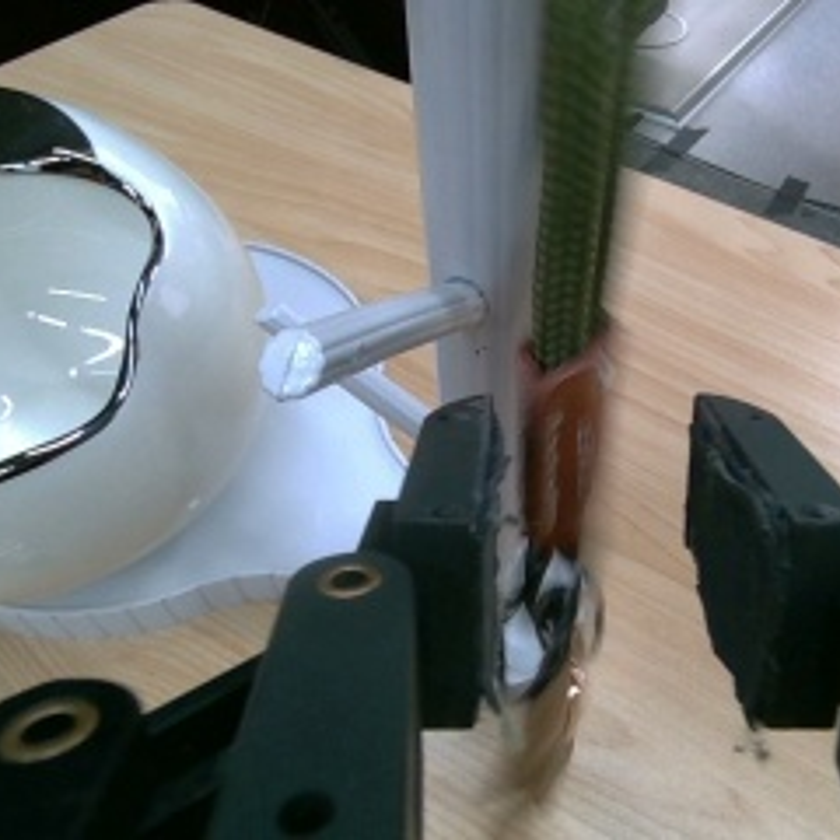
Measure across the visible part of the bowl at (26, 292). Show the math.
Actual size ≈ 12.1 cm
Edge pixels: (28, 96), (28, 600)
Size in pixels = 600 - 96 = 504 px
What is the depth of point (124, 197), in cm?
17.8
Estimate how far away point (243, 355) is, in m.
0.20
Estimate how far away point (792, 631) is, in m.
0.07
